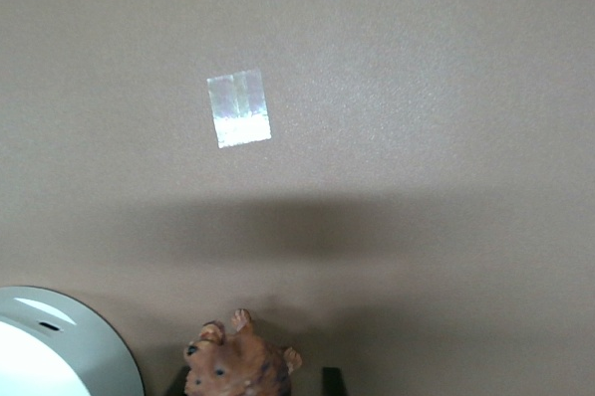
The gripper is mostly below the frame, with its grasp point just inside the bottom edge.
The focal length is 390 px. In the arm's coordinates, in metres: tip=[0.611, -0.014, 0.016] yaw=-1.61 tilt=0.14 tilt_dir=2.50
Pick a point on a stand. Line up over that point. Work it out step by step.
Stand: pixel (43, 367)
Spot straight below the gripper: (259, 387)
Error right in the image ≈ -0.088 m
Error up in the image ≈ 0.014 m
Image right, in the arm's axes = (cos(yaw), sin(yaw)) = (cos(-1.61), sin(-1.61)) = (-0.039, -0.999)
Image up, in the arm's axes = (-sin(yaw), cos(yaw)) = (0.999, -0.039)
Move = error right · image right + error up · image up = -0.088 · (-0.039, -0.999) + 0.014 · (0.999, -0.039) = (0.017, 0.087) m
New position = tip + move = (0.611, -0.014) + (0.017, 0.087) = (0.628, 0.073) m
Distance to move = √(0.017² + 0.087²) = 0.089 m
Lined up to begin with (within 0.02 m)? 0.089 ≥ 0.02, so no
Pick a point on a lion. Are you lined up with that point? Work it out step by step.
Lion: pixel (238, 381)
Spot straight below the gripper: (259, 387)
Error right in the image ≈ 0.000 m
Error up in the image ≈ 0.028 m
Image right, in the arm's axes = (cos(yaw), sin(yaw)) = (cos(-1.61), sin(-1.61)) = (-0.039, -0.999)
Image up, in the arm's axes = (-sin(yaw), cos(yaw)) = (0.999, -0.039)
Move = error right · image right + error up · image up = 0.000 · (-0.039, -0.999) + 0.028 · (0.999, -0.039) = (0.028, -0.001) m
New position = tip + move = (0.611, -0.014) + (0.028, -0.001) = (0.639, -0.015) m
Distance to move = √(0.028² + (-0.001)²) = 0.028 m
Lined up (within 0.02 m)? 0.028 ≥ 0.02, so no
